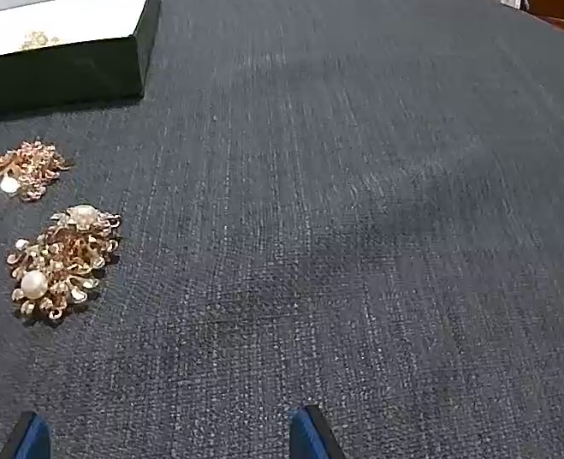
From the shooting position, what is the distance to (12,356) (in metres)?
0.148

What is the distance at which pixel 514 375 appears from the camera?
0.154 metres

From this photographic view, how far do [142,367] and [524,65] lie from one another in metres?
0.329

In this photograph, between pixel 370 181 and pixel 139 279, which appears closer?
pixel 139 279

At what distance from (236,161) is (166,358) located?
0.103m

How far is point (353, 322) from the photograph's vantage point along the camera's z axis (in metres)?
0.166

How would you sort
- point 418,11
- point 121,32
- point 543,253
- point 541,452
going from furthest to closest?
point 418,11, point 121,32, point 543,253, point 541,452

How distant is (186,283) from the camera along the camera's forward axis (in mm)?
174

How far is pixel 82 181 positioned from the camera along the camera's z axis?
215 millimetres

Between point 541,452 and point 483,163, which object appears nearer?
point 541,452

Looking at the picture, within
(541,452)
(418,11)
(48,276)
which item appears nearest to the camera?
(541,452)

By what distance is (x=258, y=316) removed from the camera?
0.544 feet

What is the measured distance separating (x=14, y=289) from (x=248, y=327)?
85mm

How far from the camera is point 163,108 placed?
0.853 feet

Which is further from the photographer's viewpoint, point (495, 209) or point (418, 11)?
point (418, 11)

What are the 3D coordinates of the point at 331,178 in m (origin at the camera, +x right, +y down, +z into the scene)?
(0.021, -0.021, 0.220)

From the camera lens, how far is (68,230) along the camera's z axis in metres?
0.172

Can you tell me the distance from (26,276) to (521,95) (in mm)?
291

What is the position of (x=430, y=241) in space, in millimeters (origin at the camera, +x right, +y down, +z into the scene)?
(57, 4, 195)

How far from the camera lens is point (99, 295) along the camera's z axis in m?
0.168

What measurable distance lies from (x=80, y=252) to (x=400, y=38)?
0.276m

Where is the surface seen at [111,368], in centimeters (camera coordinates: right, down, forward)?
(-5.1, 4.2, 14.8)

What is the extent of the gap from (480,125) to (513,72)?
9.5cm
